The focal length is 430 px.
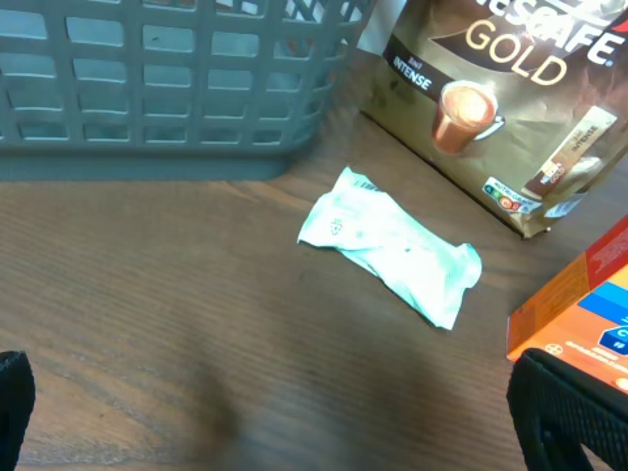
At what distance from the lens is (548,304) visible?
275mm

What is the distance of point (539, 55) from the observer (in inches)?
13.21

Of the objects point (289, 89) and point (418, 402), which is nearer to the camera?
point (418, 402)

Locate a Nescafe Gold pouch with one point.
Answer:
[517,90]

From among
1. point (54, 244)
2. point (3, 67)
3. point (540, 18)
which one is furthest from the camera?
point (540, 18)

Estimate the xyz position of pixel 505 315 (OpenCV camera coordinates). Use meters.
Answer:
(0.137, 0.058, 0.317)

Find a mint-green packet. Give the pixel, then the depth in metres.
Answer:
(394, 255), 0.290 metres

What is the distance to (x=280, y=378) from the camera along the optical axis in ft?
0.780

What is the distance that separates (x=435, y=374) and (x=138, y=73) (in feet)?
0.800

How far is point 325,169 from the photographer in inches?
14.88

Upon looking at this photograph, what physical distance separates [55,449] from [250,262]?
150 millimetres

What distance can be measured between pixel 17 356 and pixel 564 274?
288 mm

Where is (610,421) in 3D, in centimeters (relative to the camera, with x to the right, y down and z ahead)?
(4.7, 3.0, 7.2)

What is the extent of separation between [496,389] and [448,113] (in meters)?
0.227

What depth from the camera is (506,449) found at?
9.76 inches

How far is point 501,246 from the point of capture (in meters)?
0.370

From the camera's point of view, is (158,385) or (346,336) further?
(346,336)

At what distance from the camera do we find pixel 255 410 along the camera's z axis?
8.74 inches

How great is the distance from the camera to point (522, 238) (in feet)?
1.262
